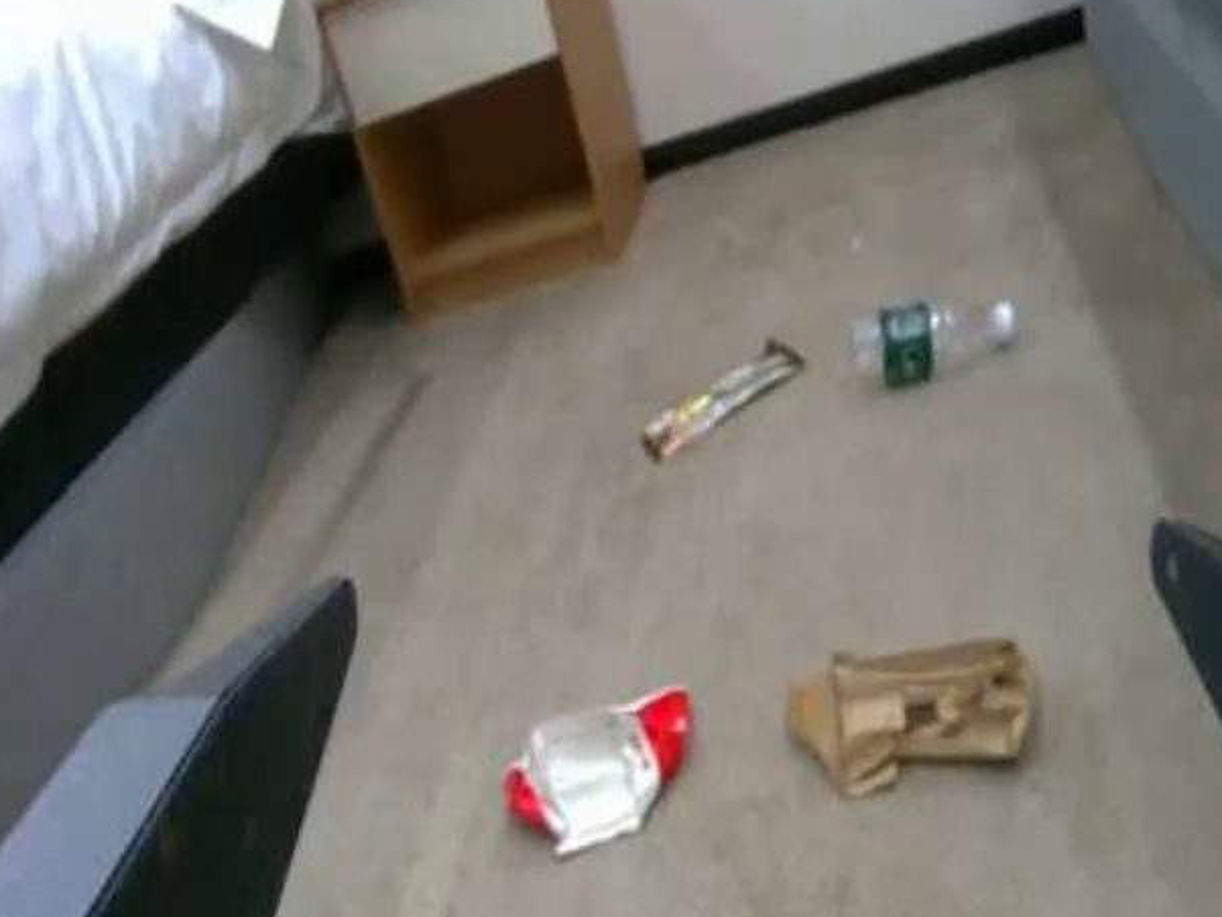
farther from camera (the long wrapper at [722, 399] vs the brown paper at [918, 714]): The long wrapper
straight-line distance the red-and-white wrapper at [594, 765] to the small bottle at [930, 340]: 530 millimeters
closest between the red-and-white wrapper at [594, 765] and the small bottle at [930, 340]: The red-and-white wrapper
